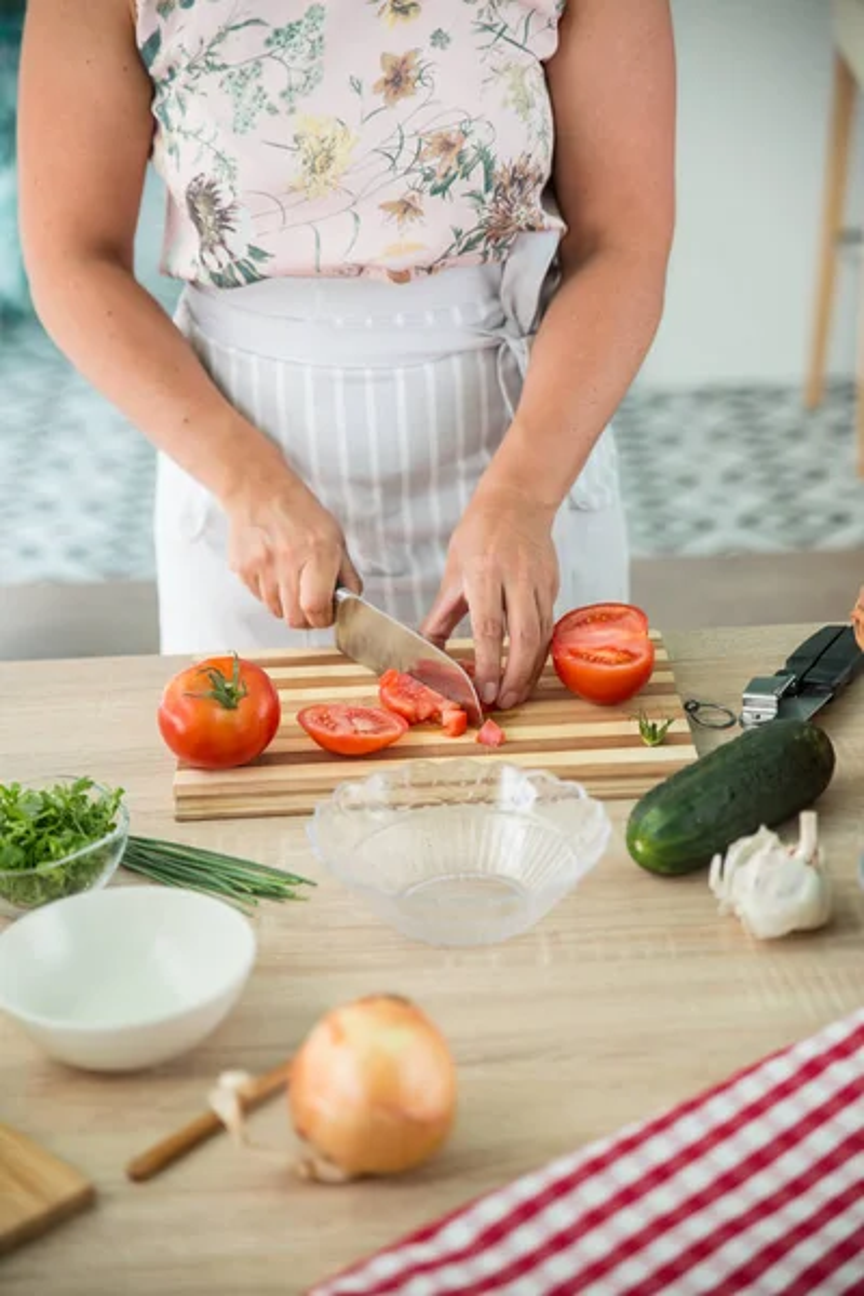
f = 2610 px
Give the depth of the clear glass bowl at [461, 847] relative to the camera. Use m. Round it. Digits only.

1.5

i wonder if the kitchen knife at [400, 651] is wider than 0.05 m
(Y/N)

N

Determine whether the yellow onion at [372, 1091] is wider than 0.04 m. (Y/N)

Y

